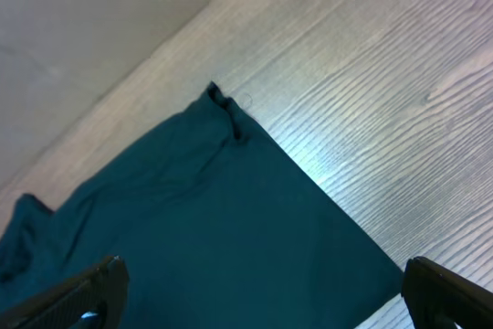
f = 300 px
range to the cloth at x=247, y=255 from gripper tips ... 38.1 centimeters.
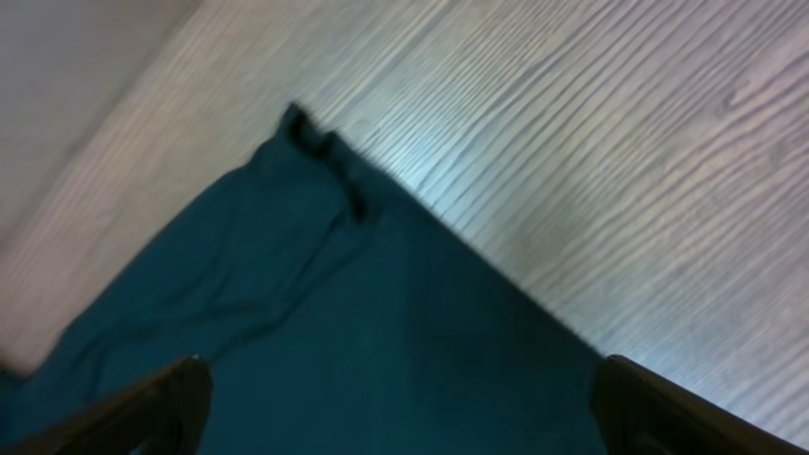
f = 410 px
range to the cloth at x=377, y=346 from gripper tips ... 26.6 centimeters.
